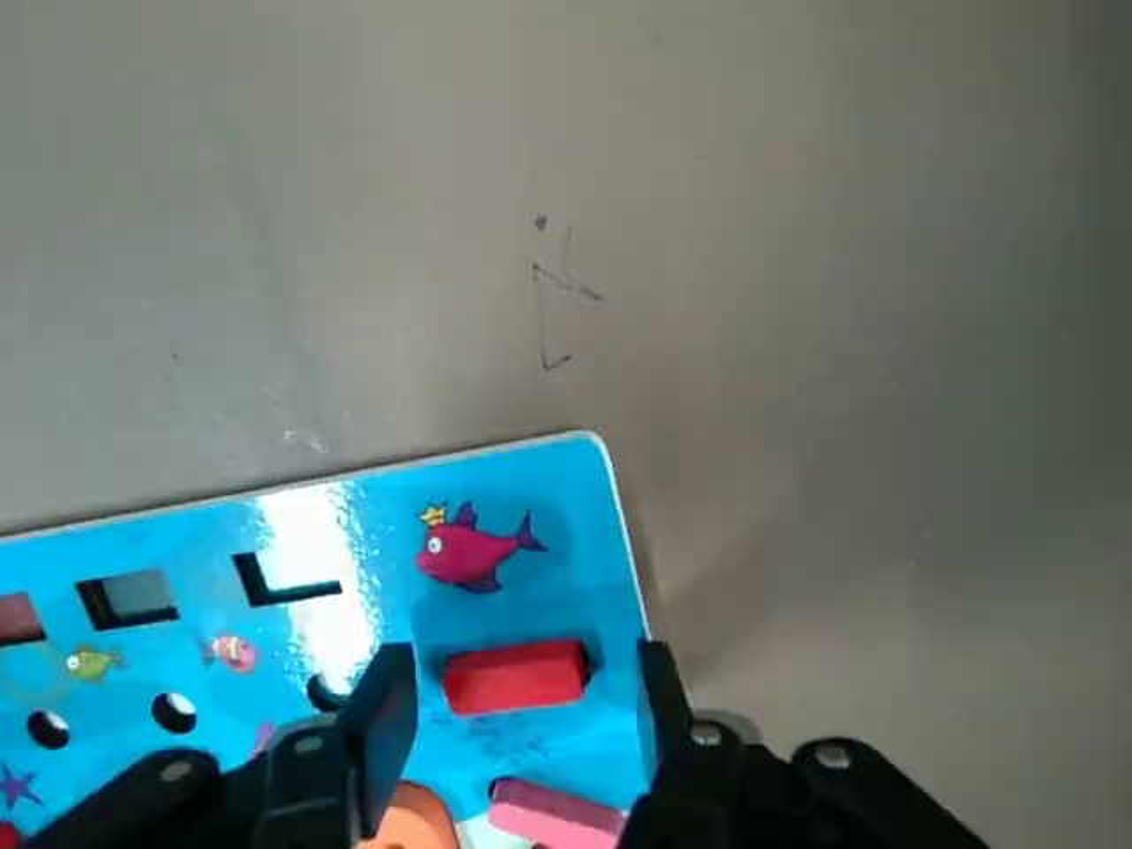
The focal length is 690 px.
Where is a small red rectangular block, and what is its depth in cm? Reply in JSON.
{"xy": [536, 673], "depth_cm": 15.4}
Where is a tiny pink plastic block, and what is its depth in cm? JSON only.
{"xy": [559, 821], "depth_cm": 16.2}
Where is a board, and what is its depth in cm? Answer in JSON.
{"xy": [209, 609], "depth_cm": 16.7}
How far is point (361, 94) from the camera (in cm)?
13.7
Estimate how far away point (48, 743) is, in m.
0.185
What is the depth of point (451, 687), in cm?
15.8
